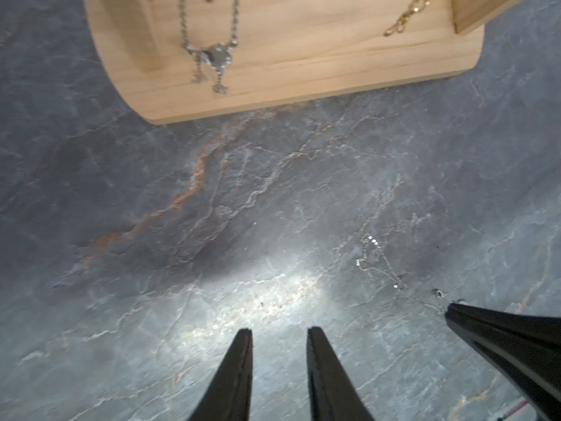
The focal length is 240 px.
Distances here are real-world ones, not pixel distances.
how far is it pixel 447,134 to pixel 456,132 Answer: 1.0 centimeters.
How far away from the viewer does pixel 6,115 sit? Answer: 11.4 centimeters.
What's the distance to pixel 377,327 from the camera position? Answer: 18.5 centimeters.
distance from camera to pixel 447,134? Answer: 19.0 centimeters.
Camera distance of pixel 537,161? Answer: 22.1 centimeters.
Along the viewing direction, how far away is pixel 191,151? Answer: 13.9 centimeters.
I'd like the distance from the camera to pixel 247,17. Answer: 13.2 centimeters.
